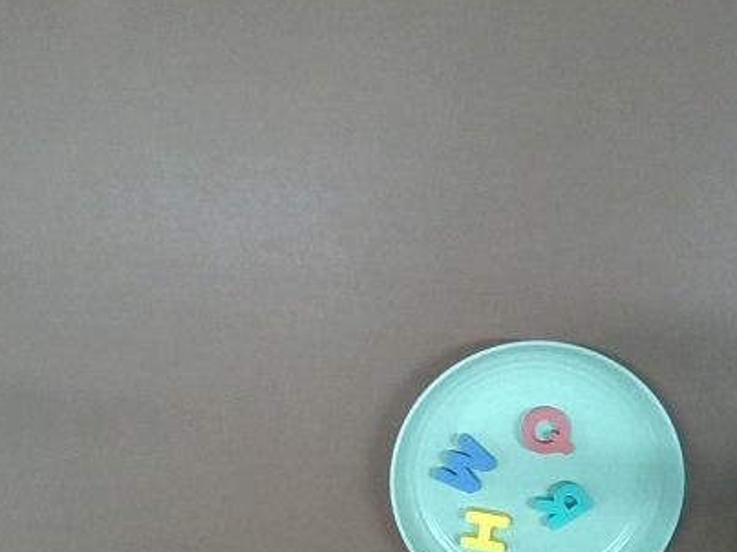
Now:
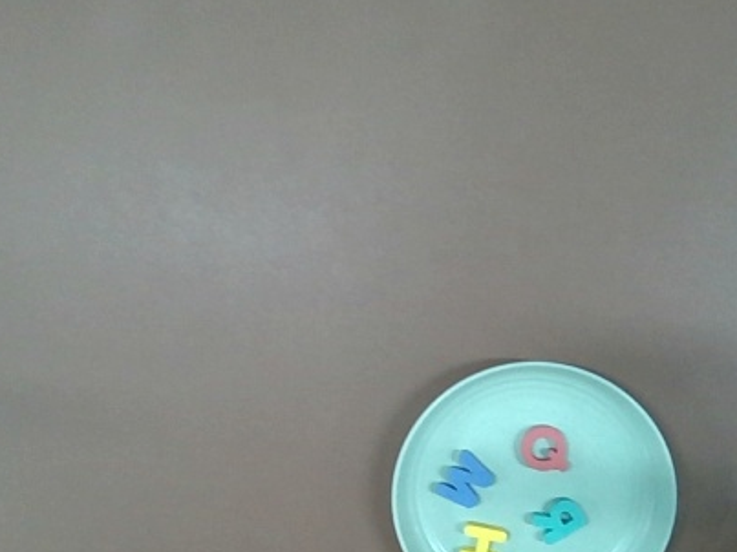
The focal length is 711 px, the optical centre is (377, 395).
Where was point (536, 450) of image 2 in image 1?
[538, 432]
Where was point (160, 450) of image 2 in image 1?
[153, 440]
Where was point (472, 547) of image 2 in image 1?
[474, 533]
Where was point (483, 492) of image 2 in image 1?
[484, 477]
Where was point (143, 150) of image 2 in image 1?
[127, 132]
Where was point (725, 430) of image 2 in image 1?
[733, 408]
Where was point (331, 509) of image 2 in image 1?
[330, 496]
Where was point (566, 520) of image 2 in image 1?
[570, 504]
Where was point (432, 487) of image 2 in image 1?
[432, 472]
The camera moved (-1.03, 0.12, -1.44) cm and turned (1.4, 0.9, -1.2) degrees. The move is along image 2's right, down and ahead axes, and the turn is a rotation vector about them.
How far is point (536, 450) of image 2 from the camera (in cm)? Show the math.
In image 1: (538, 432)
Lens distortion: small
Without the rotation = (538, 432) rotated by (-1.4, -0.9, 1.2) degrees = (526, 453)
Parallax in x = 526 - 536 = -10 px
Pixels from centre = 526 - 377 = 149 px
Depth = (focal length · move right - pixels from centre · move ahead) / parallax = (711 · (-1.03) - 149 · (-1.44)) / (-10) = (-732.33 - (-214.56)) / (-10) = -517.77 / (-10) = 51.8 cm
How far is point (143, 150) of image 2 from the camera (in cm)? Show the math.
In image 1: (127, 132)
Lens distortion: small
Without the rotation = (127, 132) rotated by (-1.4, -0.9, 1.2) degrees = (122, 145)
Parallax in x = 122 - 143 = -21 px
Pixels from centre = 122 - 377 = -255 px
Depth = (focal length · move right - pixels from centre · move ahead) / parallax = (711 · (-1.03) - (-255) · (-1.44)) / (-21) = (-732.33 - 367.2) / (-21) = -1099.53 / (-21) = 52.4 cm
